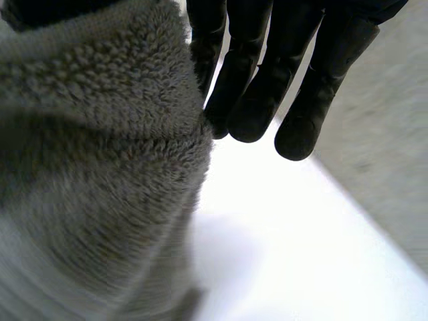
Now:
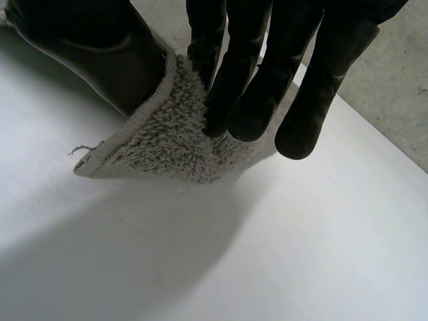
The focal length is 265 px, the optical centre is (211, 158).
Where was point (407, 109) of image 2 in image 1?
out of view
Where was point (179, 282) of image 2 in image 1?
out of view
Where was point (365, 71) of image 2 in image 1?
[395, 202]
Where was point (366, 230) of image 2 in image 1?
out of view
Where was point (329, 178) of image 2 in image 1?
out of view
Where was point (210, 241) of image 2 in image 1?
out of view
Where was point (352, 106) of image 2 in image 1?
[382, 232]
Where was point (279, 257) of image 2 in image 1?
out of view
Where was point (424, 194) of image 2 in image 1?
out of view
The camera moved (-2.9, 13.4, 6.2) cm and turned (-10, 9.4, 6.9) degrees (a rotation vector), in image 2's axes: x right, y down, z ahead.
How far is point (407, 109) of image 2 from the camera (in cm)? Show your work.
Match in image 1: out of view, so can't triangulate
Depth by eye ≈ 53.9 cm
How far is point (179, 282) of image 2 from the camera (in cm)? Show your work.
Match in image 1: out of view, so can't triangulate
Depth by eye ≈ 13.4 cm
